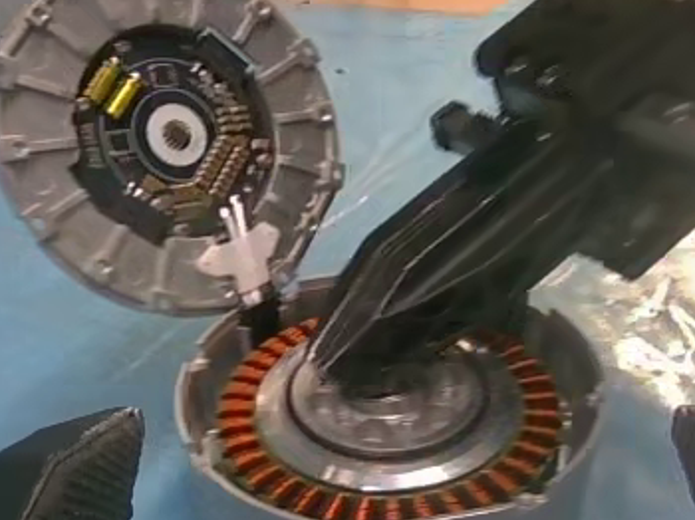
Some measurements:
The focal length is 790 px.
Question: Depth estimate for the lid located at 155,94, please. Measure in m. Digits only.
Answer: 0.172

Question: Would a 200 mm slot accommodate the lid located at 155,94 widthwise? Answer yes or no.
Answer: yes

